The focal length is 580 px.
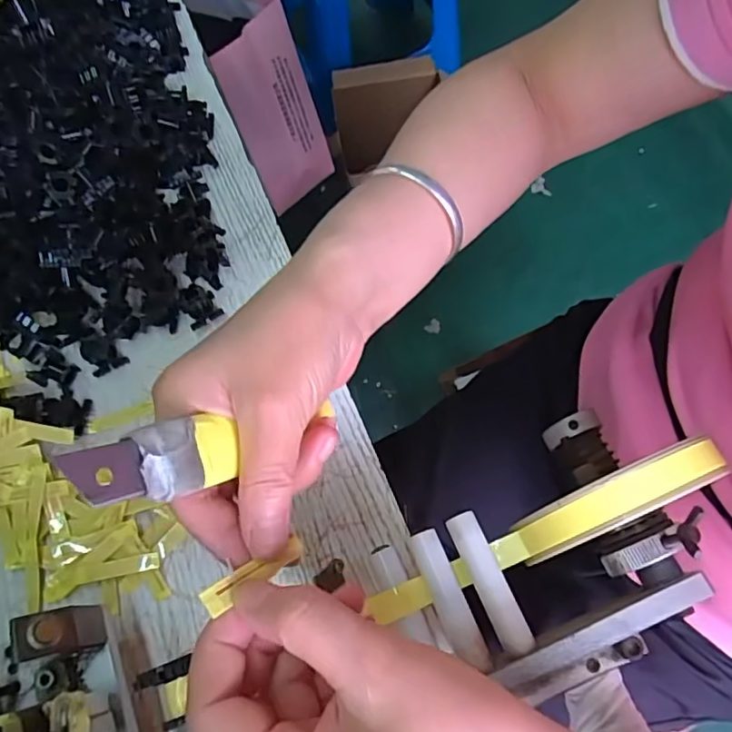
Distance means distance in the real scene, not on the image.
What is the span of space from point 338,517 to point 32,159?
0.923 feet

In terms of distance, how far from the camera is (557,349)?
51.8cm

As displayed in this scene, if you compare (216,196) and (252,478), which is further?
(216,196)

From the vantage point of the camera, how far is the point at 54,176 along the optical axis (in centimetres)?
34.7

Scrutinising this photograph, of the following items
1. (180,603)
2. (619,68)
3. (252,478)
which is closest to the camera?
(252,478)

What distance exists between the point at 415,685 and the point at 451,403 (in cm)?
37.3

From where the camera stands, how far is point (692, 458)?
0.242 meters

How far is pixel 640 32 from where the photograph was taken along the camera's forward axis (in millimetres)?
267

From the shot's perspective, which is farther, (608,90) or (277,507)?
(608,90)

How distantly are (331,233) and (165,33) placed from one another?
0.318 m

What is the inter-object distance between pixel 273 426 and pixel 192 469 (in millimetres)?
31

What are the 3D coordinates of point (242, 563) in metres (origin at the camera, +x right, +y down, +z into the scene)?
(-0.044, 0.070, 0.203)

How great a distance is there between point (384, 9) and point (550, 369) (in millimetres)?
1215

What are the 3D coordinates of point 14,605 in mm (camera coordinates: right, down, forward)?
(-195, 132, 318)

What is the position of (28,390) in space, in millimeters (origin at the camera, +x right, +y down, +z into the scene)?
(-211, 16, 361)

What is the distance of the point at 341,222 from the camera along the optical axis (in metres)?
0.241

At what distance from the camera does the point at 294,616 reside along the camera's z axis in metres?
0.175

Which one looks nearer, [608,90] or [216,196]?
[608,90]

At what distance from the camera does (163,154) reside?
0.387 meters

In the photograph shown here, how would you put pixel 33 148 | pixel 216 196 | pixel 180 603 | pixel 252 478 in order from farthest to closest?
pixel 216 196, pixel 33 148, pixel 180 603, pixel 252 478

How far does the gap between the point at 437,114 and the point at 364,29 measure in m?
1.307

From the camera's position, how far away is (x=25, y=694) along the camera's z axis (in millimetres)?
267

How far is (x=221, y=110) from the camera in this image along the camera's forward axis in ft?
1.419
